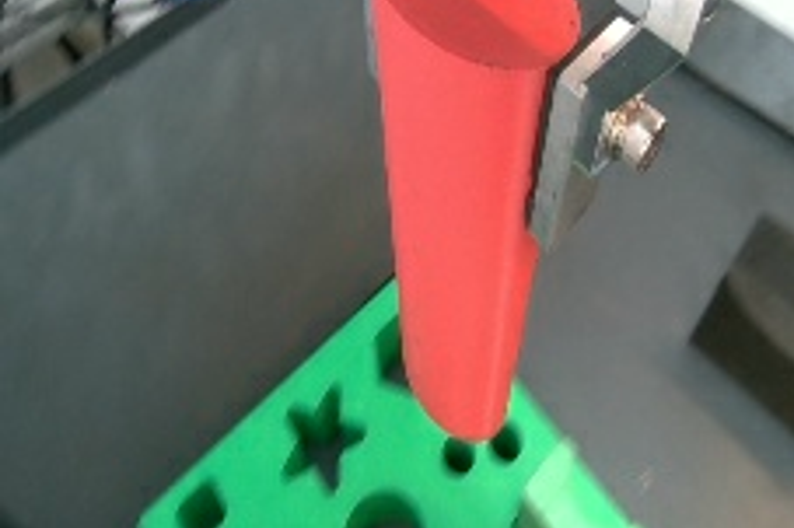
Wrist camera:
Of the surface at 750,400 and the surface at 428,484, the surface at 428,484 is higher.
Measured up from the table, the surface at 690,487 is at 0.0 centimetres.
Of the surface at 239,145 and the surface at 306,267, the surface at 306,267 is lower.
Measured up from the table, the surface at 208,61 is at 14.8 centimetres.
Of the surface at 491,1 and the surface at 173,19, the surface at 173,19 is lower.
